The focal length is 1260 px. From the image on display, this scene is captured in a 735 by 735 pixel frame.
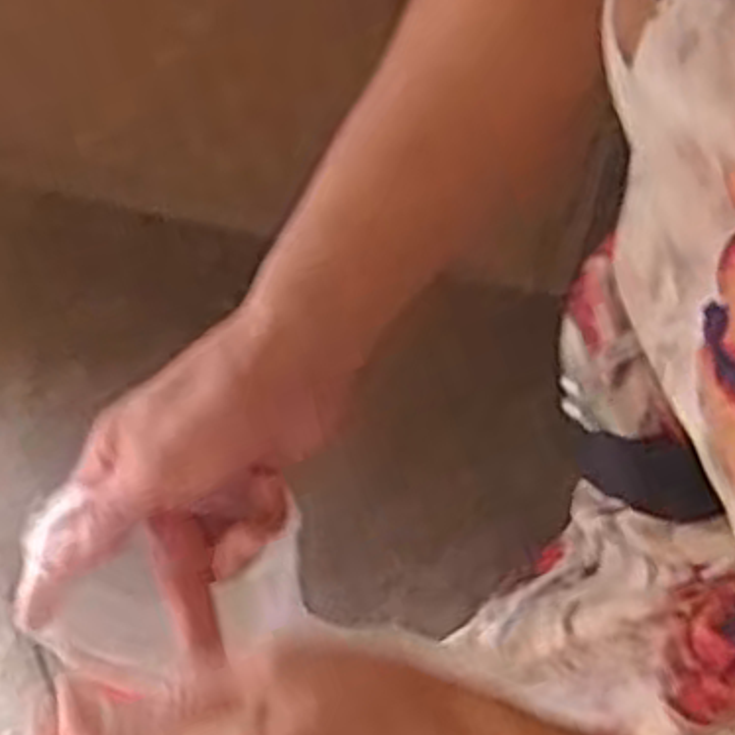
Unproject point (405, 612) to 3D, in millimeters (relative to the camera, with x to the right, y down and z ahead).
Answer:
(41, 264, 1333)

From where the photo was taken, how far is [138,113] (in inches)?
48.54

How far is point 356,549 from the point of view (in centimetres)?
132.2

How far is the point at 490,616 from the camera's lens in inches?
34.58

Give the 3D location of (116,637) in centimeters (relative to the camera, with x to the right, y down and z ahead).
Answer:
(-10.2, 11.1, 50.9)

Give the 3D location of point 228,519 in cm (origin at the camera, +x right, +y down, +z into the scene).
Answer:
(-5.6, 6.2, 50.5)

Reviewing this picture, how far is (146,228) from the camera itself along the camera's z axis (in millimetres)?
1516

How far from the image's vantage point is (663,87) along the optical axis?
307 mm

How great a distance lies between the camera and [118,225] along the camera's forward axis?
1.50 metres

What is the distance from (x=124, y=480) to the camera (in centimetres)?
45.9

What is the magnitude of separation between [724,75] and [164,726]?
0.27 m

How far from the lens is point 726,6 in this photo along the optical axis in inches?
11.36

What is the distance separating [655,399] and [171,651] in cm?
22.2

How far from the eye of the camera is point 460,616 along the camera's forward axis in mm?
1327
